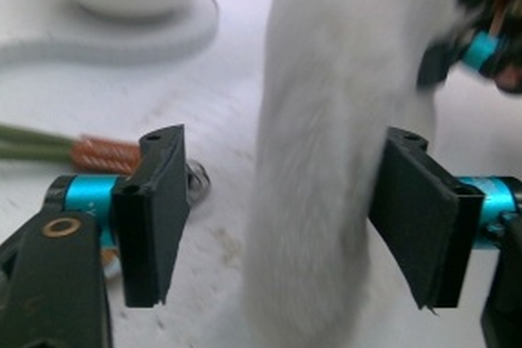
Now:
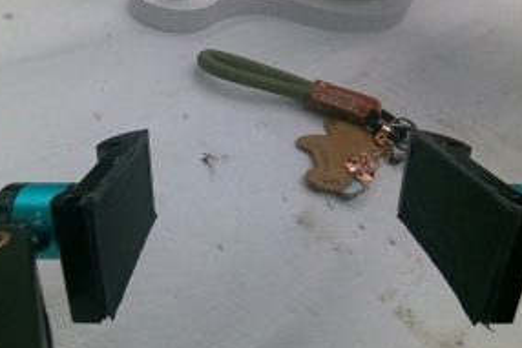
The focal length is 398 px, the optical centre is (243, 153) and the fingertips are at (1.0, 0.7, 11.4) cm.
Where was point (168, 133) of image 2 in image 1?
out of view
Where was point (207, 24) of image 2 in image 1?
out of view
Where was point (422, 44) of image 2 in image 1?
[231, 65]
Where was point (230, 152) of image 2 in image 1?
out of view
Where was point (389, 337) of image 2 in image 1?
out of view
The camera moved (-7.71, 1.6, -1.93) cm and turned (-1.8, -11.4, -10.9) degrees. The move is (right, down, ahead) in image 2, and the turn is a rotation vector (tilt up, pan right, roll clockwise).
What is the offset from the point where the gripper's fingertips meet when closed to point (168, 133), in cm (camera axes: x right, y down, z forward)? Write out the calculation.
Same point in image 1: out of view, so can't triangulate
Depth by eye ≈ 19.0 cm
Right of the camera = (x − centre x) × depth / focal length = (168 − 243) × 19.0 / 398 = -3.6 cm
Down from the camera = (y − centre y) × depth / focal length = (133 − 153) × 19.0 / 398 = -1.0 cm
Offset = (right, down, depth) − fingertips = (-3.6, -1.0, 19.0) − (1.0, 0.7, 11.4) = (-4.6, -1.7, 7.6) cm
Would the fingertips close on that exact spot? no
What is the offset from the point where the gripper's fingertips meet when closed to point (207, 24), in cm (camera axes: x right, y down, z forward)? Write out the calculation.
Same point in image 1: out of view, so can't triangulate
Depth by eye ≈ 26.3 cm
Right of the camera = (x − centre x) × depth / focal length = (207 − 243) × 26.3 / 398 = -2.4 cm
Down from the camera = (y − centre y) × depth / focal length = (24 − 153) × 26.3 / 398 = -8.5 cm
Offset = (right, down, depth) − fingertips = (-2.4, -8.5, 26.3) − (1.0, 0.7, 11.4) = (-3.4, -9.2, 14.9) cm
Would the fingertips close on that exact spot? no
